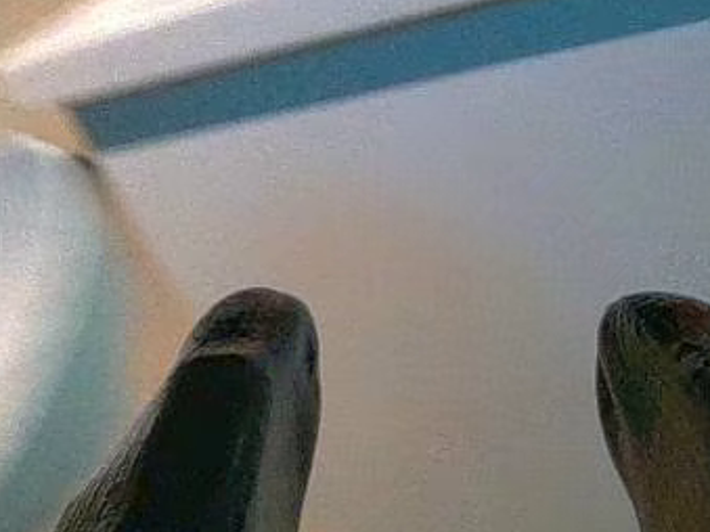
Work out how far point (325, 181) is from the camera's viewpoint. 53.1 cm
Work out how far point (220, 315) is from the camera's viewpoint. 9.2 cm
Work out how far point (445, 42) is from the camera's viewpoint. 44.6 cm
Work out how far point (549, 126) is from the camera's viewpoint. 45.9 cm
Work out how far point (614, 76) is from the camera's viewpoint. 43.0 cm
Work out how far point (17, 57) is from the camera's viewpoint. 52.6 cm
